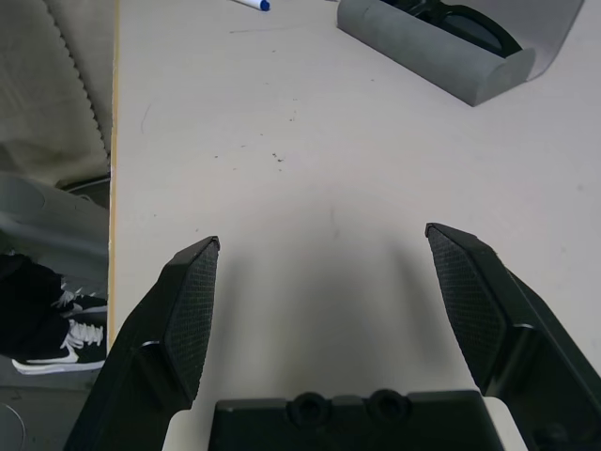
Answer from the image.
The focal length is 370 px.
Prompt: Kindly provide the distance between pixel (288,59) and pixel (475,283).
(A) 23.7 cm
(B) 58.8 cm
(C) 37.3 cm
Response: A

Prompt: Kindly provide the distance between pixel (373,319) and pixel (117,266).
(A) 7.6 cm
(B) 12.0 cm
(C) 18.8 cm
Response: B

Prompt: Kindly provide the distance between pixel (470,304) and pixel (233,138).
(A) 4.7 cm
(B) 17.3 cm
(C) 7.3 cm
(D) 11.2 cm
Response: B

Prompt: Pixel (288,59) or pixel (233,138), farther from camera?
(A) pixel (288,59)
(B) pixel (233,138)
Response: A

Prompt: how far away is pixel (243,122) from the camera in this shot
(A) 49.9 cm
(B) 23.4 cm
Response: B

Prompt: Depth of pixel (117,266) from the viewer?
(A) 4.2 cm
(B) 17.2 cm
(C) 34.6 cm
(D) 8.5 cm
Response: B

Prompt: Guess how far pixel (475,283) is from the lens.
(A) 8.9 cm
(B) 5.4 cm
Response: A

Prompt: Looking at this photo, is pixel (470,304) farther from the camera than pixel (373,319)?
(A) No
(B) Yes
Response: A

